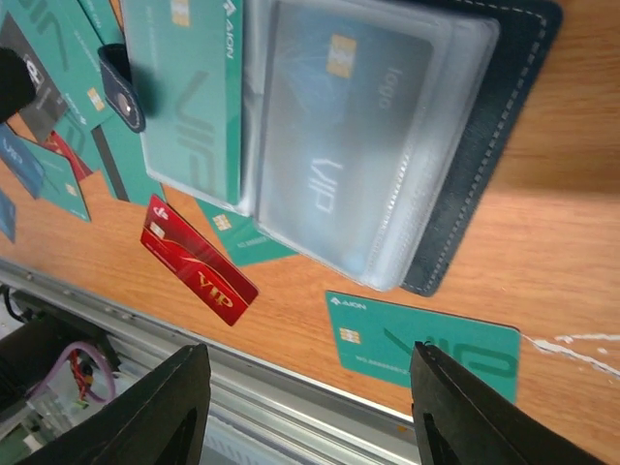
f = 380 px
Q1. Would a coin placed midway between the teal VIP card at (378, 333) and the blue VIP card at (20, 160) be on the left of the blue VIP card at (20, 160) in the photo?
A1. no

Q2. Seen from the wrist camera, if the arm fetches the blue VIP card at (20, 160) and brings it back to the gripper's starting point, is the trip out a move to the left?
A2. yes

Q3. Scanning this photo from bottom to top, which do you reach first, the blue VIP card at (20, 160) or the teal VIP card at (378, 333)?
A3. the teal VIP card

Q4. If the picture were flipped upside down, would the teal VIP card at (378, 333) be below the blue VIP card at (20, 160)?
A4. no

